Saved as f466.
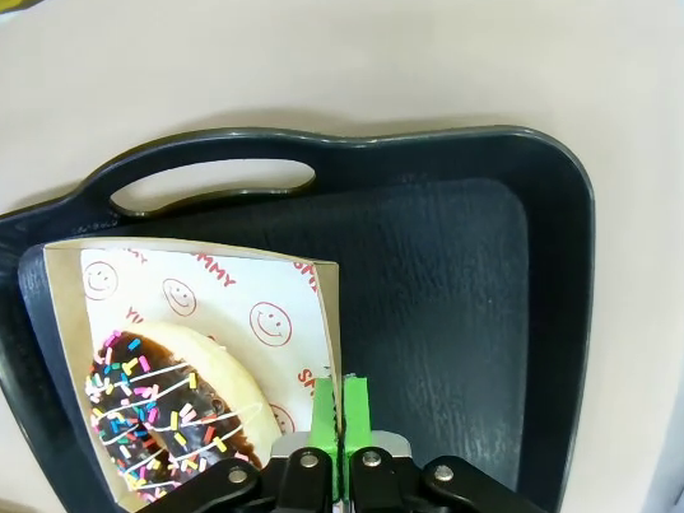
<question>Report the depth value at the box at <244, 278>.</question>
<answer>I'd estimate 0.156 m.</answer>
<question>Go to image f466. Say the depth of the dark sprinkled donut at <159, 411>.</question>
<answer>Maybe 0.157 m.</answer>
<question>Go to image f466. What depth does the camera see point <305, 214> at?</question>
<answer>About 0.186 m.</answer>
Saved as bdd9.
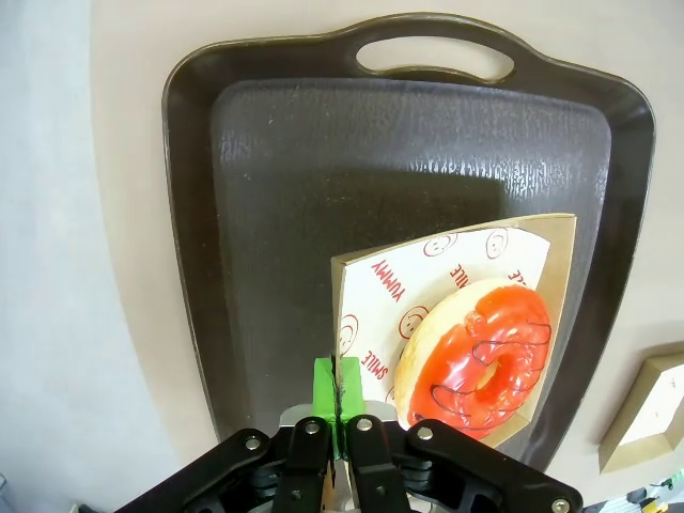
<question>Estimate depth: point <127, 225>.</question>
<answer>0.233 m, roughly.</answer>
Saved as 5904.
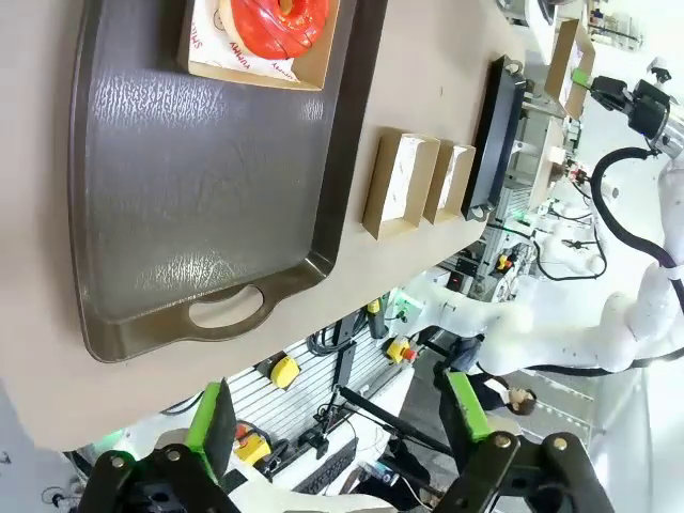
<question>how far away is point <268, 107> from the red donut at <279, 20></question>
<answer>Estimated: 0.087 m.</answer>
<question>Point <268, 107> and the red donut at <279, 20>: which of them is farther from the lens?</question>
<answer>Point <268, 107>, it's more distant.</answer>
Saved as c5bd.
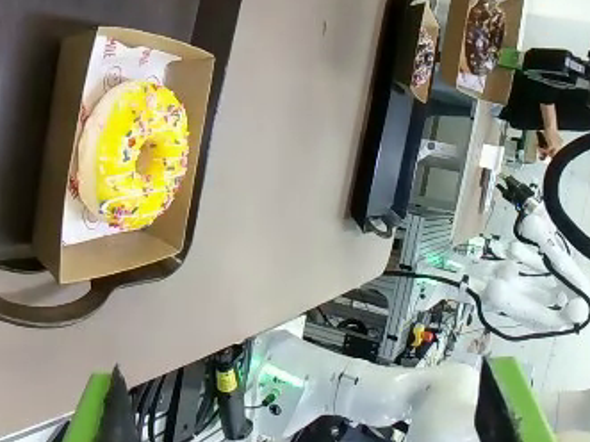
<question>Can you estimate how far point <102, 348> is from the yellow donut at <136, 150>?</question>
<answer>They're about 0.160 m apart.</answer>
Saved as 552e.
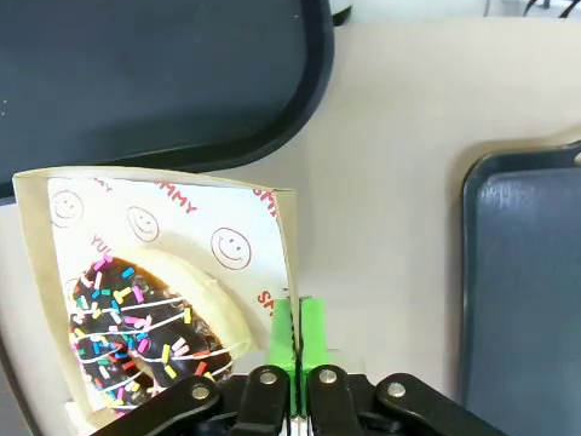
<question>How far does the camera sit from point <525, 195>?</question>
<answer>Maybe 0.312 m.</answer>
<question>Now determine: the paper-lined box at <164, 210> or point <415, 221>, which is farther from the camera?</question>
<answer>The more distant is point <415, 221>.</answer>
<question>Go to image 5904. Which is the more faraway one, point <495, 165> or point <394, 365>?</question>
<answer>Point <394, 365>, I'd say.</answer>
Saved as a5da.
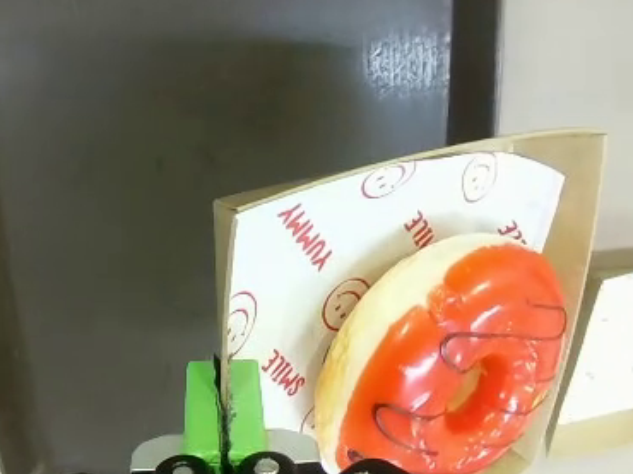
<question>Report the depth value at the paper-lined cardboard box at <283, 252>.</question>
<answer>Somewhere near 0.148 m.</answer>
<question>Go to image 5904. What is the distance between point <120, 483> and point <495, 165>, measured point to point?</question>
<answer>About 1.045 m apart.</answer>
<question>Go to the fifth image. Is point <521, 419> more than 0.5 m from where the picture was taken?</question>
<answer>no</answer>
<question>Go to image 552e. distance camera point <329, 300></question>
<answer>Point <329, 300> sits about 0.361 m away.</answer>
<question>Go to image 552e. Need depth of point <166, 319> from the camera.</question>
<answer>0.157 m or so.</answer>
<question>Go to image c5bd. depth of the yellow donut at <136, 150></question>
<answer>It's about 0.382 m away.</answer>
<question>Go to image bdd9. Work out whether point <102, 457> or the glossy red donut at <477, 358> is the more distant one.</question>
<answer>It would be point <102, 457>.</answer>
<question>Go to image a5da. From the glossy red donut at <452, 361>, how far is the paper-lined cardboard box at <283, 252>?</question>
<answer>Around 0.056 m.</answer>
